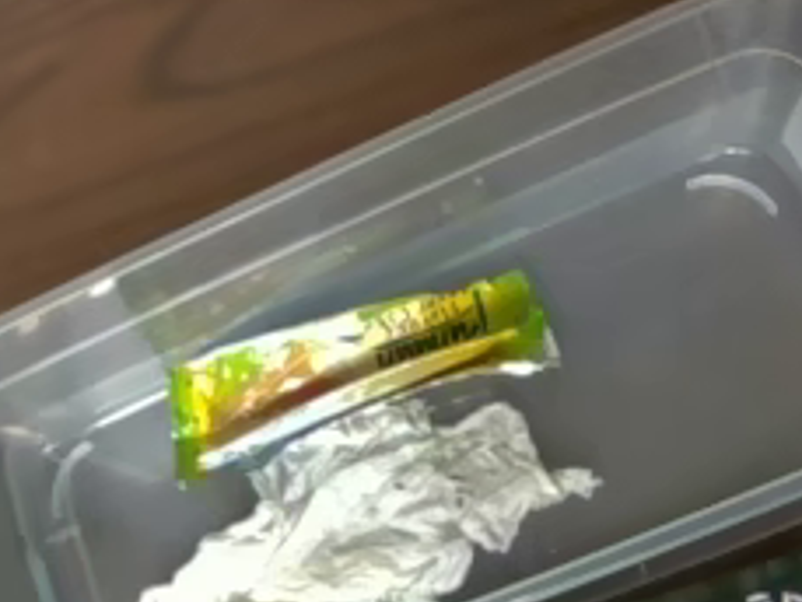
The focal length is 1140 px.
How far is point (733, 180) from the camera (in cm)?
38.8
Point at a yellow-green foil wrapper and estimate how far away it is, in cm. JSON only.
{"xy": [285, 379], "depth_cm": 39.4}
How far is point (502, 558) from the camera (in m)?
0.374
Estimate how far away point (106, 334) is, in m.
0.390
